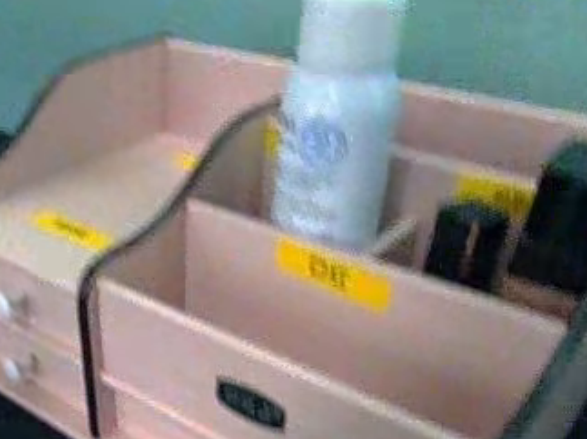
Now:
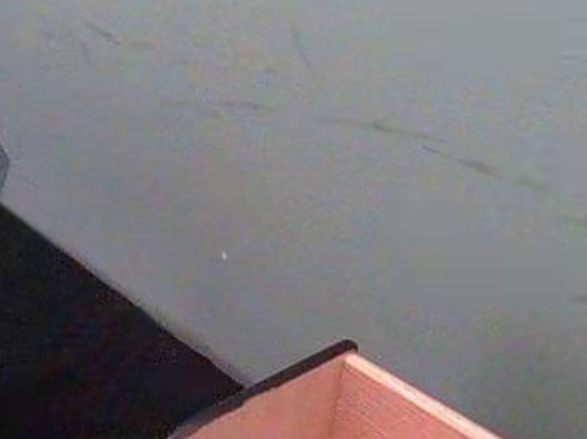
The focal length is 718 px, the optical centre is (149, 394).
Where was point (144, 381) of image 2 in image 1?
hidden
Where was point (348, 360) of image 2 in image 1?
[169, 44]
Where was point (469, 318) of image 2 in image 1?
[245, 52]
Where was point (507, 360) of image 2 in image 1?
hidden
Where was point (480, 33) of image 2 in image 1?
out of view
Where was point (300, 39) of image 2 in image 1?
out of view
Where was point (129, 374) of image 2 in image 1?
hidden
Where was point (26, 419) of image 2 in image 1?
out of view
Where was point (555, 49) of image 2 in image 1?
out of view
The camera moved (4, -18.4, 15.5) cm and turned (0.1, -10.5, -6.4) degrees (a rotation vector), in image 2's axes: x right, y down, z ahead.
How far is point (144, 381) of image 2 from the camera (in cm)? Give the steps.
Match in image 1: hidden, so can't triangulate
Depth by eye ≈ 47.0 cm
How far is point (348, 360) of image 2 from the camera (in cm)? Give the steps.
Match in image 1: (169, 44)
Lens distortion: small
With the camera's turn undone = (169, 44) rotated by (-0.1, 10.5, 6.4) degrees = (343, 48)
Disparity in y = 48 − 360 = -312 px
Pixels from centre = 48 − 394 = -346 px
Depth = (focal length × move down − pixels from centre × move ahead) / disparity = (718 × (-18.4) − (-346) × 15.5) / (-312) = (-13211.2 − (-5363)) / (-312) = -7848.2 / (-312) = 25.2 cm
